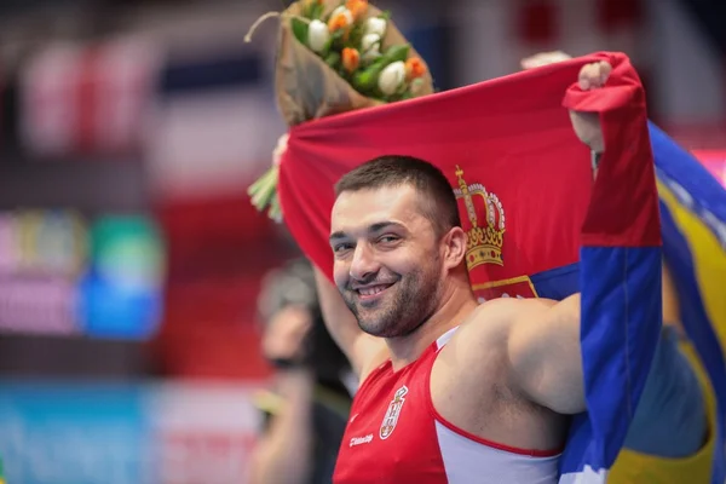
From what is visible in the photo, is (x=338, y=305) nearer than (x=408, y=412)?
No

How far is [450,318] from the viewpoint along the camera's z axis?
4.75 meters

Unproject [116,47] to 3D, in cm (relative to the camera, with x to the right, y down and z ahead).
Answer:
(-233, -184, 1958)

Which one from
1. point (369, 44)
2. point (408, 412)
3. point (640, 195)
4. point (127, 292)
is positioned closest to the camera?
point (640, 195)

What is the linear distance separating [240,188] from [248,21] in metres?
1.51

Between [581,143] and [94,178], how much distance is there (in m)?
15.7

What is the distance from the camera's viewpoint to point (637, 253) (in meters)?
3.80

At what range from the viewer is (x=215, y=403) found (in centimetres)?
1592

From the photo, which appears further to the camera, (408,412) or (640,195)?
(408,412)

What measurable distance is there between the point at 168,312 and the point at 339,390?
11.3 m

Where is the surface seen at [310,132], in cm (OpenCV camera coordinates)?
(-15, -32, 597)

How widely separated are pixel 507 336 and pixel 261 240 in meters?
14.5

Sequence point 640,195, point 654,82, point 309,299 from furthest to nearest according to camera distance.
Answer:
1. point 654,82
2. point 309,299
3. point 640,195

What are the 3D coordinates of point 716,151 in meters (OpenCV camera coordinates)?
(1.83, -0.47, 10.72)

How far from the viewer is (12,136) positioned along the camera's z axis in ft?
66.6

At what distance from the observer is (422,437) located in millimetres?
4340

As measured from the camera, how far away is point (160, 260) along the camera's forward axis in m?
19.3

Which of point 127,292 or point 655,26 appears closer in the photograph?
point 655,26

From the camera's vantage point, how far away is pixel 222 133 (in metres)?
18.3

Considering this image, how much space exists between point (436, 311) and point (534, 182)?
0.38m

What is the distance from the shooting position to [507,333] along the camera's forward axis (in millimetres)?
4137

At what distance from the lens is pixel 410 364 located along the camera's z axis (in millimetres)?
4789

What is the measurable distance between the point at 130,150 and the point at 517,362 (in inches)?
617
